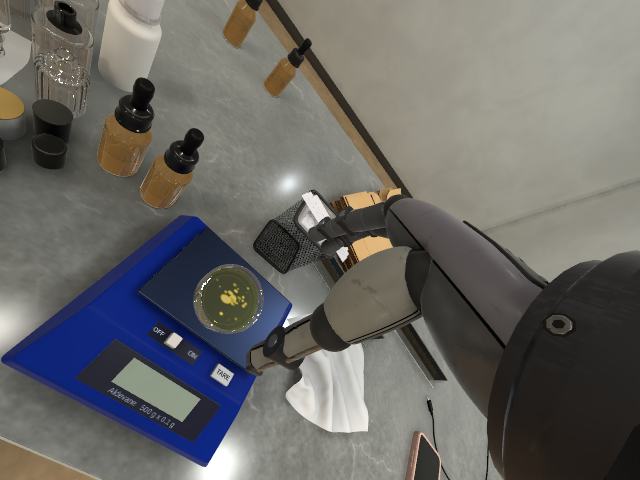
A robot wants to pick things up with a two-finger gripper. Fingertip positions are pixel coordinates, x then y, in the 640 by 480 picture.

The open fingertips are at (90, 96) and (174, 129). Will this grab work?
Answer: Yes

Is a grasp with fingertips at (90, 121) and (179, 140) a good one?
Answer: No

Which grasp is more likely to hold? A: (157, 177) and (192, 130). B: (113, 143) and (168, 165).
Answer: A

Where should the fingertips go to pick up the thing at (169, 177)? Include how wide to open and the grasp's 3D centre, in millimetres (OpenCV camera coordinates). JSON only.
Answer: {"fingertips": [[139, 131], [218, 179]], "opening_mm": 67, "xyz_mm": [-119, -71, 221]}

